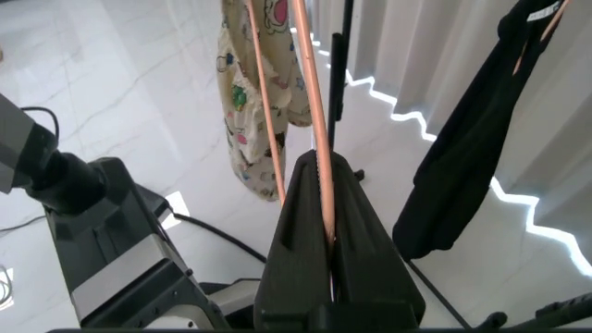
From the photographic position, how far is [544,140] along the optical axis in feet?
3.459

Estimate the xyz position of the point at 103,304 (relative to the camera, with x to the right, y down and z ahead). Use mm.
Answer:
(-272, 196, 423)

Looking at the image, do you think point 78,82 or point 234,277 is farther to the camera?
point 78,82

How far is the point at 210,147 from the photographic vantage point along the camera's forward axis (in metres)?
1.522

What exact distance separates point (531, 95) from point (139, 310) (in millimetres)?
1288

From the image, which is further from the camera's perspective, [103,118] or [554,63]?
[103,118]

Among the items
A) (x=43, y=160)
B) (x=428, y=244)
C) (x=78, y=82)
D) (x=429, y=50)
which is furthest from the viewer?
(x=78, y=82)

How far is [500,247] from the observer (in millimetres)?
1170

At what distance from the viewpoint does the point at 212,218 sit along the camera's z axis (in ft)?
4.244

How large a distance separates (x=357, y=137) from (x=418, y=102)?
0.415 metres

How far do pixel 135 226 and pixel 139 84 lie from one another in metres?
1.632

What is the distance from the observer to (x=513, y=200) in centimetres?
125.3

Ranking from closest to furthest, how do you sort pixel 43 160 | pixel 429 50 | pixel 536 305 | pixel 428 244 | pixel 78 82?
pixel 43 160, pixel 428 244, pixel 536 305, pixel 429 50, pixel 78 82

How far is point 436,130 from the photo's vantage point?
59.06 inches

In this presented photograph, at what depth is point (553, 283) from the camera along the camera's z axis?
3.535 feet

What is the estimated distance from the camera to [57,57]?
205.3 cm

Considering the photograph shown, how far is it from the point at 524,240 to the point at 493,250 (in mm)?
127

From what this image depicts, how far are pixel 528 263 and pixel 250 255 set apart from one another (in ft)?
3.494

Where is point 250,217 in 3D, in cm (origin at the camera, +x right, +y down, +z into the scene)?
(-18.9, 21.7, 129.3)

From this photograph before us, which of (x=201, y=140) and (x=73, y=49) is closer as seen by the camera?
(x=201, y=140)

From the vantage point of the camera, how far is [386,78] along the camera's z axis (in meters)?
1.715

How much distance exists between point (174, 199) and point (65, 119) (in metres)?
0.931

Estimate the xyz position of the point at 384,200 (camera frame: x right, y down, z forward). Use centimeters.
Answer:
(39.4, 14.3, 131.3)
